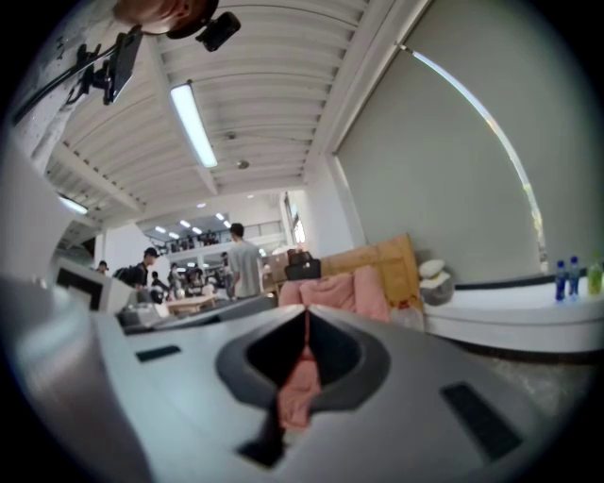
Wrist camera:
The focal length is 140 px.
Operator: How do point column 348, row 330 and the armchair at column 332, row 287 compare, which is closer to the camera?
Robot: Point column 348, row 330
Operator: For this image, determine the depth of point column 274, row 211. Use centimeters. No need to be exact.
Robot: 446 centimeters
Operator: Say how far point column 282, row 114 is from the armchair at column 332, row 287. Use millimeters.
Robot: 2136 millimeters
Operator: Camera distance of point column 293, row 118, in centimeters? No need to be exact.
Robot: 164 centimeters
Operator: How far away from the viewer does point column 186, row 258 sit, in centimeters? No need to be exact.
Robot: 380 centimeters
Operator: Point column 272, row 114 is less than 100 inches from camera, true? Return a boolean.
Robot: True
